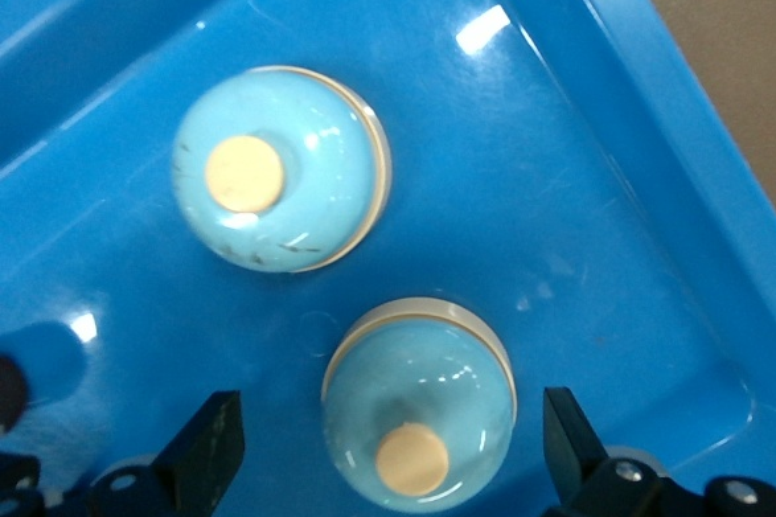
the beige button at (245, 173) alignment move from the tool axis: Left: 1.4 inches and up: 2.9 inches
